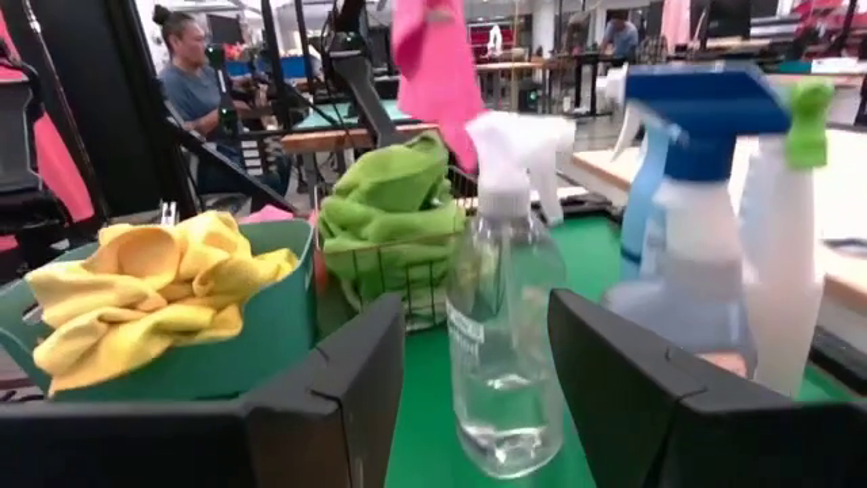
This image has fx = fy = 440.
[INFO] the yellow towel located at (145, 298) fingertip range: 377 mm
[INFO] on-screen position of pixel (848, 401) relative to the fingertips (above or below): below
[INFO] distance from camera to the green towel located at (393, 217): 439 mm
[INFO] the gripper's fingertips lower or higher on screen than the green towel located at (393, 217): lower
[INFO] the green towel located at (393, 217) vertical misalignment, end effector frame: down by 75 mm
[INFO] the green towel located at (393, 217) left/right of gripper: left
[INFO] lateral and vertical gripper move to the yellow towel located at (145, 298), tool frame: left by 260 mm and down by 124 mm
